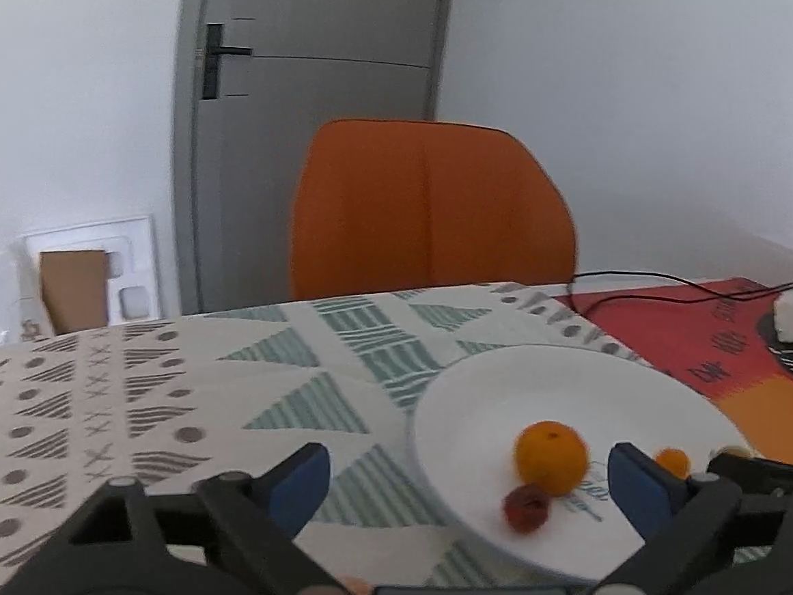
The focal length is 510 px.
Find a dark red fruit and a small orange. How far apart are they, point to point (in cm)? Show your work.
Dark red fruit: at (528, 504), depth ≈ 23.9 cm
Small orange: at (550, 451), depth ≈ 26.2 cm
Offset in the image plane ≈ 2.6 cm
Depth offset = 26.2 - 23.9 = 2.3 cm
Total distance = √(offset in the image plane² + depth offset²) = √(2.6² + 2.3²) = 3.5 cm
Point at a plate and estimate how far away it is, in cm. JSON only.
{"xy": [470, 414], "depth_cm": 30.3}
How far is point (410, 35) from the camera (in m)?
1.485
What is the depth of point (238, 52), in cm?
122.4
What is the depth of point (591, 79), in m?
1.046
